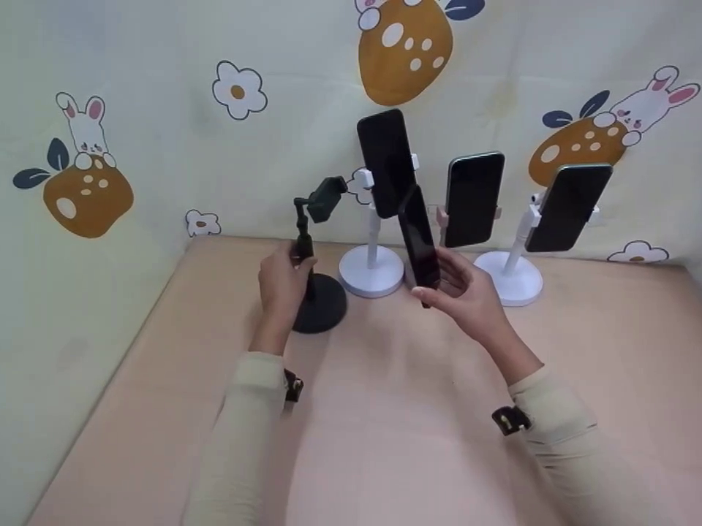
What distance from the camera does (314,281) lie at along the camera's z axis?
0.72 meters

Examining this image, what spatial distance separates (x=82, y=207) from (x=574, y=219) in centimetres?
68.4

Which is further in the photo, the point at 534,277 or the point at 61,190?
the point at 534,277

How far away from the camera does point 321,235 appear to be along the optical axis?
0.81 metres

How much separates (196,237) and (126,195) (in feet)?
0.83

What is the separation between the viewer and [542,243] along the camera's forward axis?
22.48 inches

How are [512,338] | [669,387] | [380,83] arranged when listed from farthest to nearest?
[669,387]
[380,83]
[512,338]

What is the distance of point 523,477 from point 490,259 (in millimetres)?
386

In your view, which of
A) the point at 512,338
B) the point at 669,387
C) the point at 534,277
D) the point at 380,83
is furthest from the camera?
the point at 534,277

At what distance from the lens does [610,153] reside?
588 millimetres

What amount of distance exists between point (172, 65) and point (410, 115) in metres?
0.36

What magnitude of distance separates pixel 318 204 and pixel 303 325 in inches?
10.38

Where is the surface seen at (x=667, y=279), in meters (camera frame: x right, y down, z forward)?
(0.596, 0.031, 0.747)

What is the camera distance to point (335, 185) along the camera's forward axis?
0.53 m

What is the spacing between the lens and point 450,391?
588mm

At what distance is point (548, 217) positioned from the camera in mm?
536

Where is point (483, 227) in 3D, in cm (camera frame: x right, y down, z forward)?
(19.4, -5.2, 56.9)

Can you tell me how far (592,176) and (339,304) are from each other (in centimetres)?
42.6

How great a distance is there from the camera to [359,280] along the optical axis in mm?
719

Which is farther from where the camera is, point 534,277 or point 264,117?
point 534,277

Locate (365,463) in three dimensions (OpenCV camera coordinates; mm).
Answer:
(19, 270, 518)

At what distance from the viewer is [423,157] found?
0.57 meters
